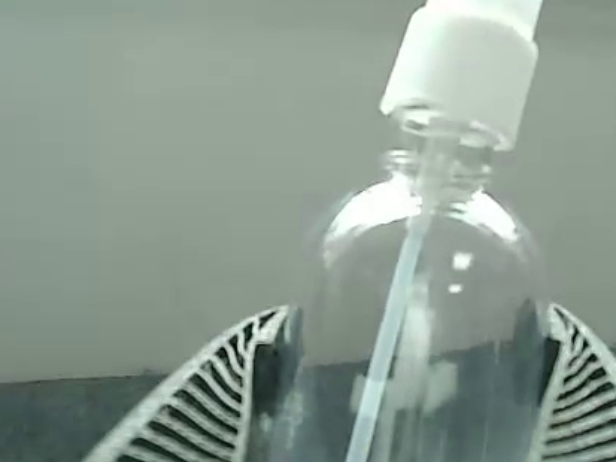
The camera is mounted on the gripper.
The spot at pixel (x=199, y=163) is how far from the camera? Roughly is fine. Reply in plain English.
Along the camera's viewing axis, the spot at pixel (x=199, y=163) is 15 inches out.

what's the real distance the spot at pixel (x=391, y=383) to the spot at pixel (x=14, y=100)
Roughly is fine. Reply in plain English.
Straight-line distance, the spot at pixel (x=391, y=383) to the spot at pixel (x=14, y=100): 12 inches.

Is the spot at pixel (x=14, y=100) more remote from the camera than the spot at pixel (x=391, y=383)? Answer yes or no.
yes

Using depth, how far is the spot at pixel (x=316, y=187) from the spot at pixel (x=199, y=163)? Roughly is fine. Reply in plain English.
Between the spot at pixel (x=316, y=187) and the spot at pixel (x=199, y=163), the distance is 3 inches.

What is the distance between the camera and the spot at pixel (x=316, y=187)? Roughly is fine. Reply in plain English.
In camera coordinates, the spot at pixel (x=316, y=187) has a depth of 15 inches.

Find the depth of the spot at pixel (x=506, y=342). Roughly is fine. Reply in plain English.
The camera depth at the spot at pixel (x=506, y=342) is 5 inches.

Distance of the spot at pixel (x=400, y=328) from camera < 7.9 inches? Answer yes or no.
yes

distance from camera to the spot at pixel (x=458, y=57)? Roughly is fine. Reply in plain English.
Looking through the camera, the spot at pixel (x=458, y=57) is about 5 inches away.

